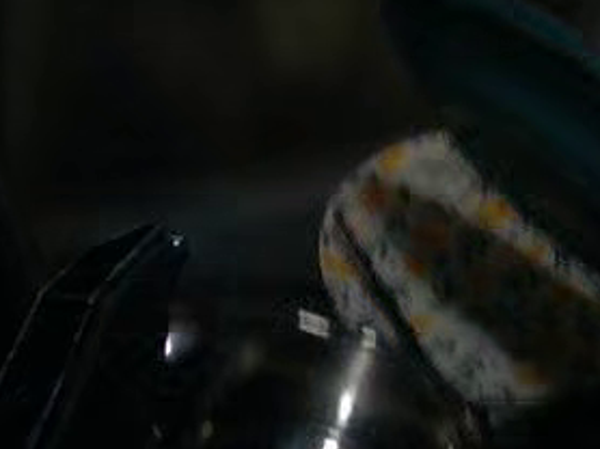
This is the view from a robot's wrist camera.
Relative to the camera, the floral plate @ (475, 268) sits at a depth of 467 mm.
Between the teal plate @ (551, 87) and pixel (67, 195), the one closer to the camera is the teal plate @ (551, 87).
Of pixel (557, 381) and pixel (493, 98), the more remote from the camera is pixel (557, 381).
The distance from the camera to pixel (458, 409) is 396 mm.
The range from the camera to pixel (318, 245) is 472 mm.
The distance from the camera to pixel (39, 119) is 436 mm.
